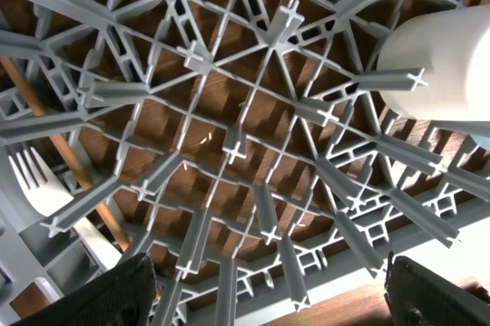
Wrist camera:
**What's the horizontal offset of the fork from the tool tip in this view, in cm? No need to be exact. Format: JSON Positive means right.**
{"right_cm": -15}

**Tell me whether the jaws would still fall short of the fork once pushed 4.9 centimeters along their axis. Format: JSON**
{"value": true}

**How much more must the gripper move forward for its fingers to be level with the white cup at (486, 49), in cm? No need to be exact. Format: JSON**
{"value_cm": 8}

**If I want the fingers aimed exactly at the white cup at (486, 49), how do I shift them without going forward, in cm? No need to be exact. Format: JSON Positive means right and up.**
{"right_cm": 10, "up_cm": 6}

